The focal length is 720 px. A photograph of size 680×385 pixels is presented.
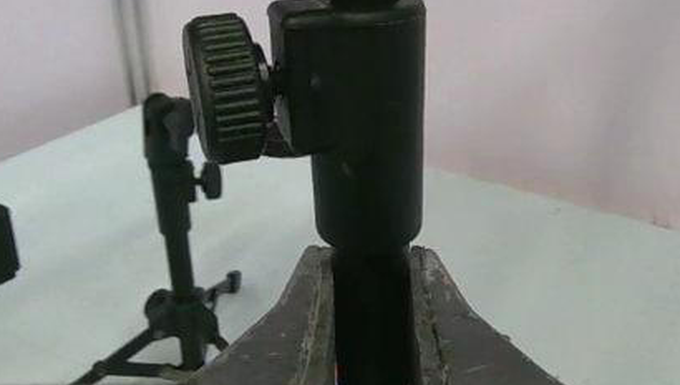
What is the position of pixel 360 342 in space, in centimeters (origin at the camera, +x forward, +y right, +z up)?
(12.1, 0.4, -2.5)

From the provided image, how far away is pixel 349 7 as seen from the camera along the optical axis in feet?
0.325

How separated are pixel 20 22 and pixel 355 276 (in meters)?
0.813

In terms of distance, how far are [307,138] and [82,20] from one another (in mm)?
859

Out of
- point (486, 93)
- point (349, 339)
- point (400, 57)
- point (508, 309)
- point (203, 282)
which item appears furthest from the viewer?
point (486, 93)

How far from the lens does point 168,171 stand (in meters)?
0.387

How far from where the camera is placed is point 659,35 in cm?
59.5

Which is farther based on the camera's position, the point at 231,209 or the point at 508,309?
the point at 231,209

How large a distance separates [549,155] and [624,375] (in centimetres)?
28.1

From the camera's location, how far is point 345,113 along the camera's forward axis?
4.04 inches

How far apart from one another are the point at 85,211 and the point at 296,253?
8.29 inches

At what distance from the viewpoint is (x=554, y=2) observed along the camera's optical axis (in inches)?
24.91

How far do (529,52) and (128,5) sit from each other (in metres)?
0.523

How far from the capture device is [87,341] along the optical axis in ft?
1.665

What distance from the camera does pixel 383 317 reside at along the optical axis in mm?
118

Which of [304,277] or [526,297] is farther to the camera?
[526,297]

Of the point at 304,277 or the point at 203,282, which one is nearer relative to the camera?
the point at 304,277

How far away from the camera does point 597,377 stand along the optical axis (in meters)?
0.464

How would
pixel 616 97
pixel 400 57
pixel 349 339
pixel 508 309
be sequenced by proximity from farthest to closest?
pixel 616 97
pixel 508 309
pixel 349 339
pixel 400 57

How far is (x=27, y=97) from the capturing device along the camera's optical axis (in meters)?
0.849

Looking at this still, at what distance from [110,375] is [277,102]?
371mm

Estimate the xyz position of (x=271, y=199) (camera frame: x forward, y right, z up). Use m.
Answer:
(0.685, -0.064, -0.007)

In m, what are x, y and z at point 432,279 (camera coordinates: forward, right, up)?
(0.121, 0.016, -0.015)
